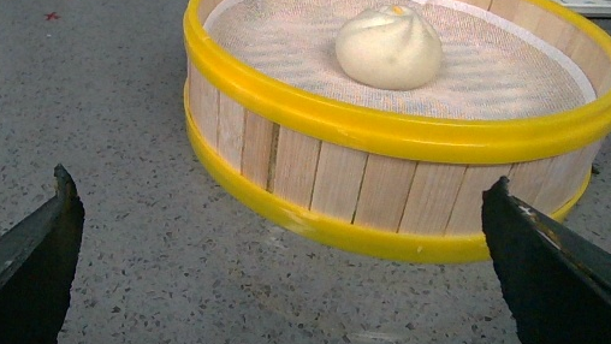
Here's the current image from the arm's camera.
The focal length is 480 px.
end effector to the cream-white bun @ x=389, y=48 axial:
15.4 cm.
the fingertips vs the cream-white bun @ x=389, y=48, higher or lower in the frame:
Lower.
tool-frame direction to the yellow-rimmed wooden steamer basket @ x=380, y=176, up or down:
Down.
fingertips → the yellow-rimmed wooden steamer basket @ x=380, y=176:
8.8 cm.
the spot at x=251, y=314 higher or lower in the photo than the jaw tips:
Lower.
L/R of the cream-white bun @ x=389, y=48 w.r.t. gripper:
Right.
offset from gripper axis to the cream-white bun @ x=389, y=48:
7.2 cm to the right / 3.0 cm down.
